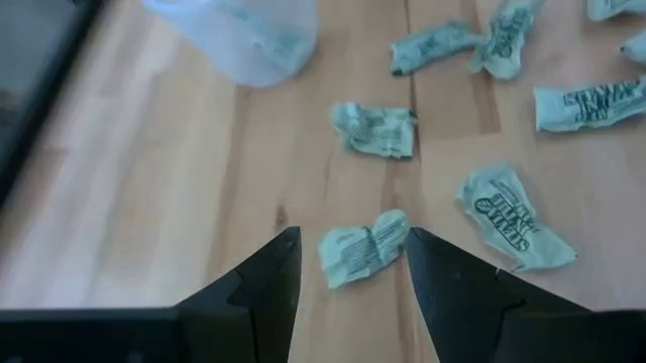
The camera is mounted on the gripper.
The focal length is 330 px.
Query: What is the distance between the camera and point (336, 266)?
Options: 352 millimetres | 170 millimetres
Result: 170 millimetres
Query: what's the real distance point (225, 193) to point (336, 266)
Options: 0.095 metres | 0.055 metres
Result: 0.095 metres
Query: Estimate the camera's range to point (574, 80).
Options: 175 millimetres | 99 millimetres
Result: 175 millimetres
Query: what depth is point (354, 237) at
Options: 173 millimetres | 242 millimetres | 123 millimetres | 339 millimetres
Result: 173 millimetres
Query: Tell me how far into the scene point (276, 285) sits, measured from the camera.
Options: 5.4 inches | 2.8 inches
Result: 2.8 inches
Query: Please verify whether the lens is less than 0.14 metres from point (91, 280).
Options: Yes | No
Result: No
